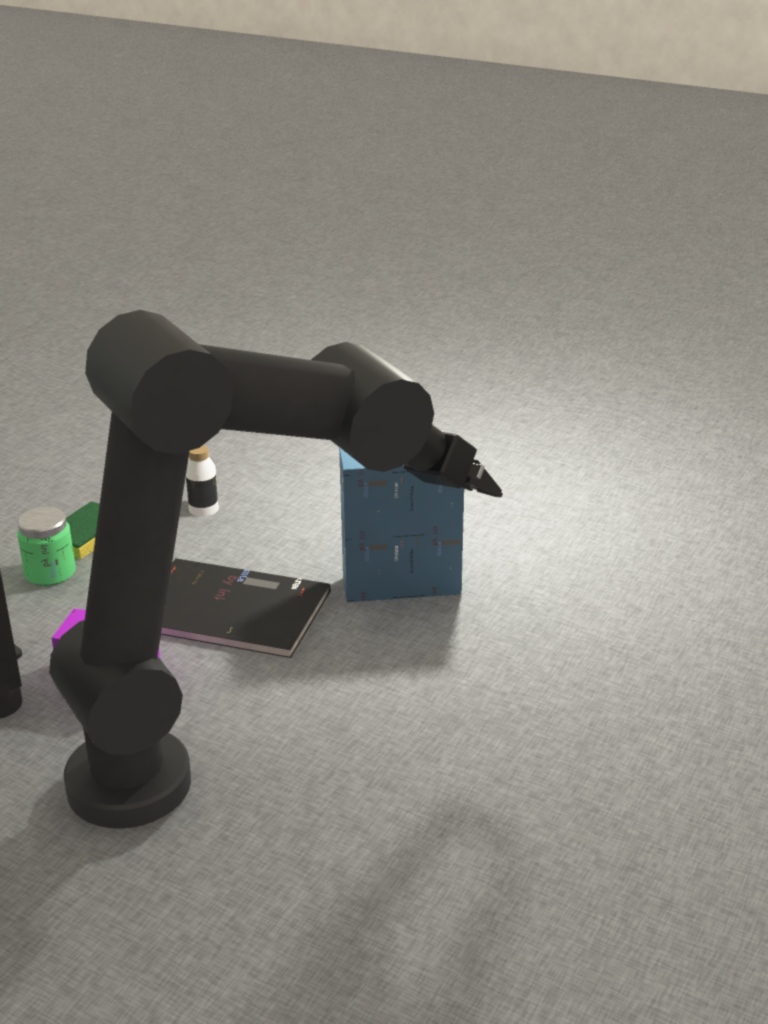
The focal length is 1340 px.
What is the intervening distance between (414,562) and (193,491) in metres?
0.404

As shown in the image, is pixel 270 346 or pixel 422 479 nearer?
pixel 422 479

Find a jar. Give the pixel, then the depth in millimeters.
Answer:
[45,546], 1870 millimeters

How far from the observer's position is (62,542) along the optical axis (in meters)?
1.884

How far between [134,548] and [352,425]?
0.858 ft

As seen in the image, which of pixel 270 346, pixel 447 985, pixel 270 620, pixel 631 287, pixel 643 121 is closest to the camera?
pixel 447 985

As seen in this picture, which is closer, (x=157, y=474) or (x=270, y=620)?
(x=157, y=474)

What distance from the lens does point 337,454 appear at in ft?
7.346

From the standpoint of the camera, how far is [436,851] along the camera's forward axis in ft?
4.790

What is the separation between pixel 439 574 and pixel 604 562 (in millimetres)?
260

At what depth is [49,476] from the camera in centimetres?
218.3

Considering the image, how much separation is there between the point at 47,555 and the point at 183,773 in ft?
1.615

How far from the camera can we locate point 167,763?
1534 millimetres

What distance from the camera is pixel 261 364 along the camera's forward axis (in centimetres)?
137.3

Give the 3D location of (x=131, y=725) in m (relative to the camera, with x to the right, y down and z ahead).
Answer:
(-0.270, 0.228, 1.436)

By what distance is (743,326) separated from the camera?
8.813 feet

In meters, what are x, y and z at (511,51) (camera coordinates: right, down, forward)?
(0.442, -1.597, 4.653)

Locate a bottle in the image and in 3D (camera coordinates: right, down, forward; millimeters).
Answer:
[201, 483], at (-278, -43, 2041)

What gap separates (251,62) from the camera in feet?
15.530
